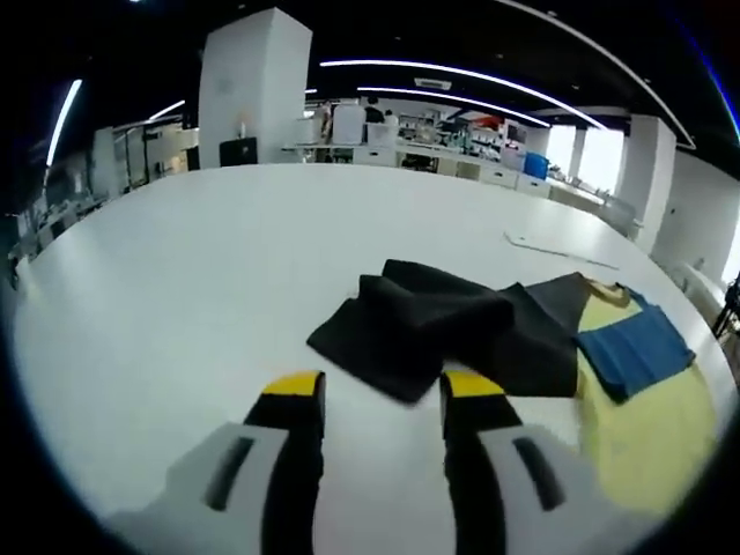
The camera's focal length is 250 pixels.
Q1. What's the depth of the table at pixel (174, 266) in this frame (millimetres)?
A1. 228

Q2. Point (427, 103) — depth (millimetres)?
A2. 5227

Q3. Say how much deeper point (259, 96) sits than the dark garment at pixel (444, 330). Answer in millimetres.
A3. 1563

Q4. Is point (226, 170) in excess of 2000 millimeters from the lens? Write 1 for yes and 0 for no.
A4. 0

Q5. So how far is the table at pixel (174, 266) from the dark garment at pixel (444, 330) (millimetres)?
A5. 316

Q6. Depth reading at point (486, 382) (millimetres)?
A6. 92

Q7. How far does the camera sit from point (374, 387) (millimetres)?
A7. 139

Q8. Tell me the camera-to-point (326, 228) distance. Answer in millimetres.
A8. 341

